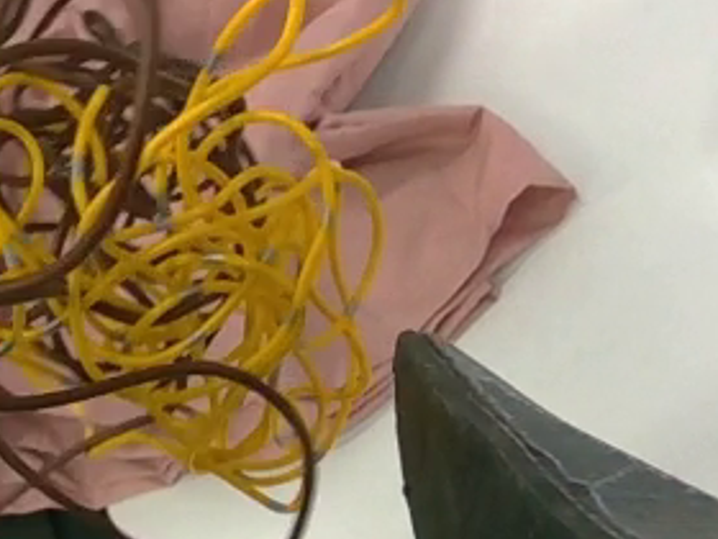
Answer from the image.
### Straight-line distance, pixel [432, 160] to pixel [580, 150] (mm)?
59

### Straight-line distance, pixel [580, 316] to pixel [393, 75] (mm)?
153

### Straight-line distance, pixel [403, 517] to pixel [644, 355] (mm)?
103

### What's the depth of pixel [403, 517] in this frame (mm)?
410

### Determine whether pixel [393, 75] or pixel [644, 355] is closer to the camera.
pixel [644, 355]

### Pixel [344, 106]: more than 190 millimeters from the lens or not?
Yes

